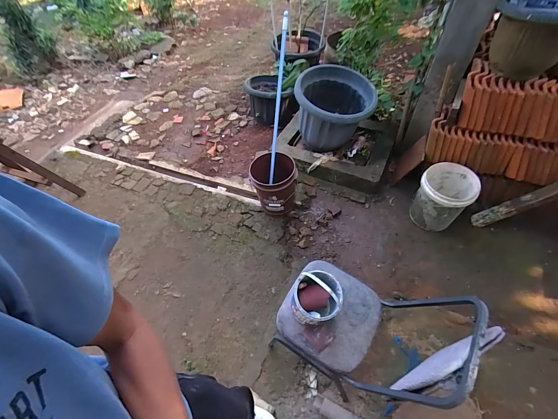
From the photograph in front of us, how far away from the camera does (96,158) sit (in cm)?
245.2

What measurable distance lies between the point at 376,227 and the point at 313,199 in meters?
0.496

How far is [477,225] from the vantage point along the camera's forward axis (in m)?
1.791

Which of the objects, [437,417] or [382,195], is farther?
[382,195]

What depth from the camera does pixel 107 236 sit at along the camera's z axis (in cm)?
34.1

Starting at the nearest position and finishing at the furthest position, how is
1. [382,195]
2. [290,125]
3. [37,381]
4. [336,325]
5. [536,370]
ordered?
1. [37,381]
2. [336,325]
3. [536,370]
4. [382,195]
5. [290,125]

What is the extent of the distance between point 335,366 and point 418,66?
1781 millimetres

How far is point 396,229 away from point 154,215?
1.756 m

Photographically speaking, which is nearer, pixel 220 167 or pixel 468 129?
pixel 468 129

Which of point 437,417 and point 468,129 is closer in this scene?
point 437,417

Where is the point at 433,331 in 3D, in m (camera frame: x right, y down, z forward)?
(0.832, 0.659, 1.478)

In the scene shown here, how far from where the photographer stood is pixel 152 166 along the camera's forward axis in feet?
7.737

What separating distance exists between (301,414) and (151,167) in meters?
2.090

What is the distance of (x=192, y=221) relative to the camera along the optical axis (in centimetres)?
199.9

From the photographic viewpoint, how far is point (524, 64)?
49.60 inches

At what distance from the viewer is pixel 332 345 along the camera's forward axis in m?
1.119

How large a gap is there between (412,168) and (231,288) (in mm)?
1476

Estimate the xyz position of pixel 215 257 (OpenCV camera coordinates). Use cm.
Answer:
(-42.7, 32.4, 183.4)

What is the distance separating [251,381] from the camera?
1420mm

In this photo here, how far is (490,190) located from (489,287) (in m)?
0.624

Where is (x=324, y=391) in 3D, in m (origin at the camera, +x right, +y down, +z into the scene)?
(0.229, 0.919, 1.386)

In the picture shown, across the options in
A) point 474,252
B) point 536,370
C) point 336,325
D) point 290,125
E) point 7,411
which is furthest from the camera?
point 290,125

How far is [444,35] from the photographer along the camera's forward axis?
1.504 metres
